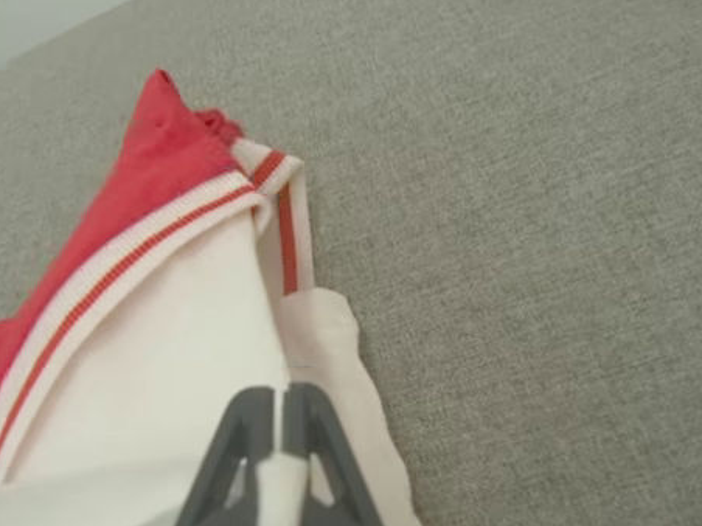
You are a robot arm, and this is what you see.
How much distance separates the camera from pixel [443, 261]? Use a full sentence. The distance from the camera to pixel [443, 261] is 18.0 cm.
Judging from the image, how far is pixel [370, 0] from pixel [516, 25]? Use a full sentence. From pixel [370, 0] to pixel [516, 25] it is 6.5 cm.
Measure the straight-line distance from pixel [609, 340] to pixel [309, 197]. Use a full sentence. A straight line from pixel [609, 340] to pixel [309, 197] would be 9.1 cm long.
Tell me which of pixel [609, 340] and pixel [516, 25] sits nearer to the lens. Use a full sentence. In the comparison between pixel [609, 340] and pixel [516, 25], the closer to the camera is pixel [609, 340].
